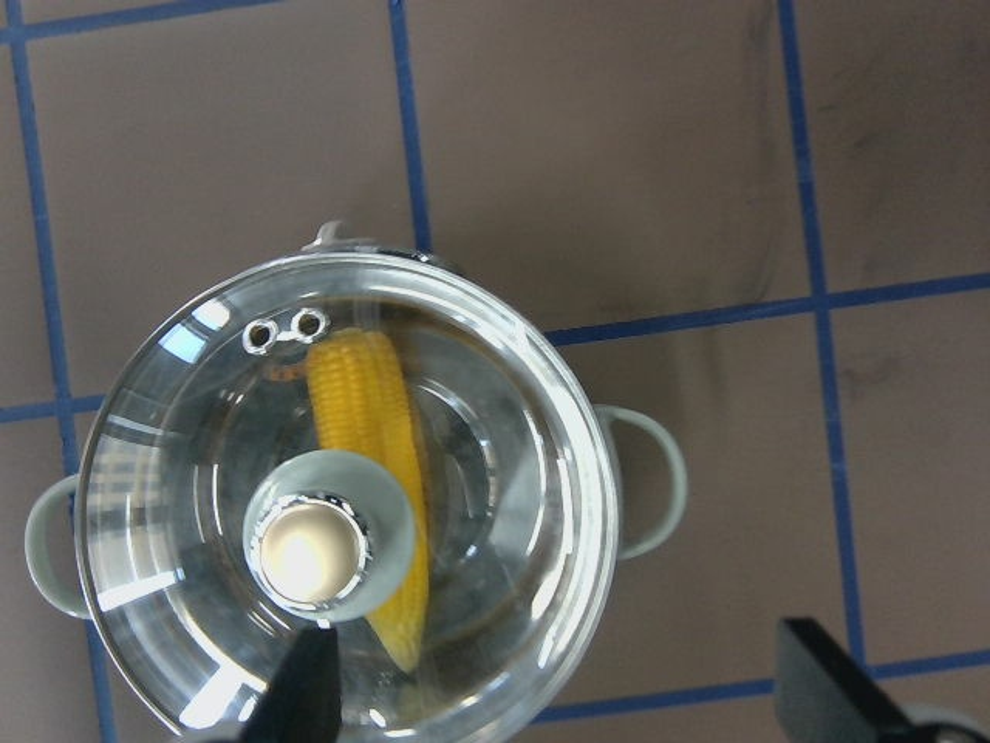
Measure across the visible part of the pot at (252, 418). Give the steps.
Actual span ≈ 23.5 cm
Edges: (126, 366), (567, 678)
Span in the image = sqrt((567 - 126)^2 + (678 - 366)^2) = 540 px
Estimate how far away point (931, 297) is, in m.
0.445
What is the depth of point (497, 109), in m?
0.444
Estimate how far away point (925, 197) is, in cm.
44.4
